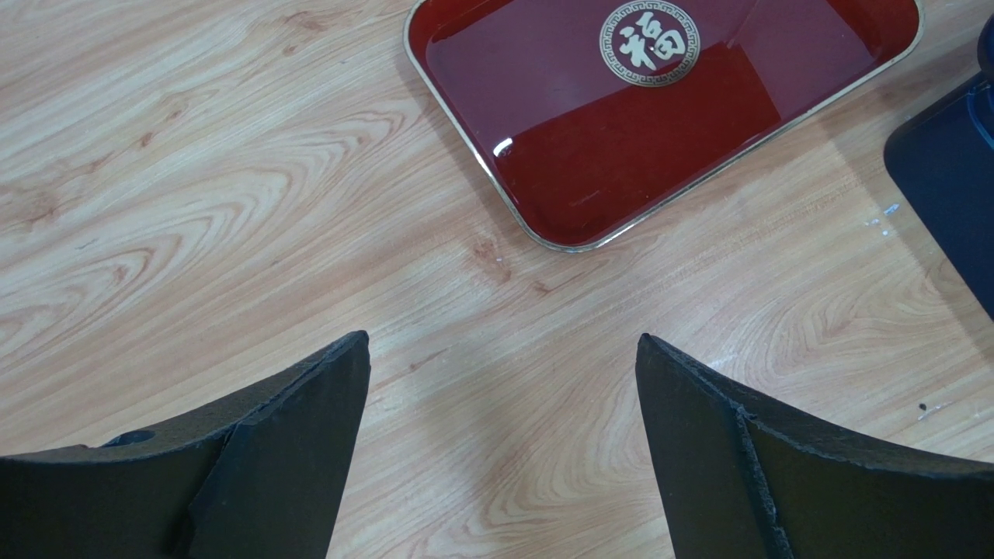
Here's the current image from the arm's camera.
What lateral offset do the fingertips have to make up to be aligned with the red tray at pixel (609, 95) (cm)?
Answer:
right by 5.7 cm
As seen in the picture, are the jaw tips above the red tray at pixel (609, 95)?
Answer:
nope
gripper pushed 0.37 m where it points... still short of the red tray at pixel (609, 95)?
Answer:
nope
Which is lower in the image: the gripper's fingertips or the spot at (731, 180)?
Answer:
the gripper's fingertips
